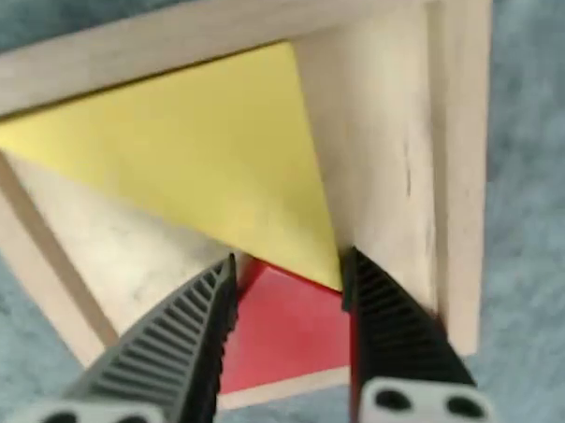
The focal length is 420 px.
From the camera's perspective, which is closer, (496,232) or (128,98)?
(128,98)

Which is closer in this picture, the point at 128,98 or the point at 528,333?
the point at 128,98

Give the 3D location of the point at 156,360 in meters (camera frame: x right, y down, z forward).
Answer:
(-0.026, 0.031, 0.088)

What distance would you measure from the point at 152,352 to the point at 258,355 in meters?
0.05

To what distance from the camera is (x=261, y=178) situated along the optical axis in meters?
0.10

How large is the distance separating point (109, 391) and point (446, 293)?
3.75 inches

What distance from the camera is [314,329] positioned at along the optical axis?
129 mm

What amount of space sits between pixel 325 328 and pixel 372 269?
2.6cm

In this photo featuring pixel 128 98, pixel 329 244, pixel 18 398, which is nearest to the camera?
pixel 128 98

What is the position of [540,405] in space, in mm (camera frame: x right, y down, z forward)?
(104, 79, 170)

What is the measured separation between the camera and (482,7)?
8.0 centimetres

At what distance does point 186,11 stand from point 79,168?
42 millimetres

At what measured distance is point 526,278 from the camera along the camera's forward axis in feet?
0.42

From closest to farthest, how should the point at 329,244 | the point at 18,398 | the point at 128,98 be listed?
the point at 128,98
the point at 329,244
the point at 18,398

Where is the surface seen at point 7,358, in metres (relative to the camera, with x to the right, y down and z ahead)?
(-0.085, 0.045, 0.130)

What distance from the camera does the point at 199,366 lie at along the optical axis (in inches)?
3.50

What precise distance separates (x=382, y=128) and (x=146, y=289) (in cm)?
8.1

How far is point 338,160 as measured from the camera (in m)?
0.11

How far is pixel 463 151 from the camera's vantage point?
99mm

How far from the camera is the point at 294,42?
0.303ft

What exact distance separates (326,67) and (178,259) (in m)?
0.07

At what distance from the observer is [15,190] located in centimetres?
10.1

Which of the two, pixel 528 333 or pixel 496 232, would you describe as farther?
pixel 528 333
